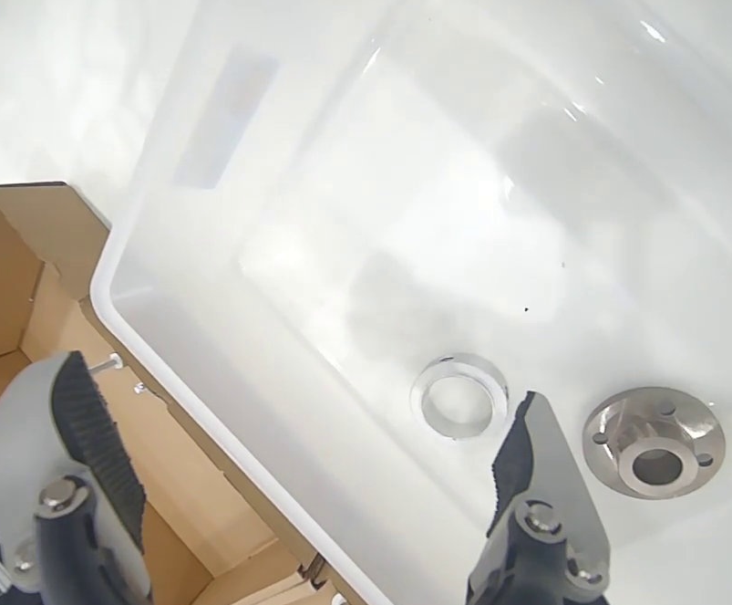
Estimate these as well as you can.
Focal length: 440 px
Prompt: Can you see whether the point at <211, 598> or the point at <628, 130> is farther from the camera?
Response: the point at <211, 598>

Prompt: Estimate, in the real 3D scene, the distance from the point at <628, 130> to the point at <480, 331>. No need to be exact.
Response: 0.10m

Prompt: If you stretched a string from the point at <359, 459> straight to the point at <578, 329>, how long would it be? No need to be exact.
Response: 0.15m

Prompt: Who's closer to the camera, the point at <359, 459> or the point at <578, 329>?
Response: the point at <578, 329>

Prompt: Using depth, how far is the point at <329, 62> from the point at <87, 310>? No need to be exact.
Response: 0.19m

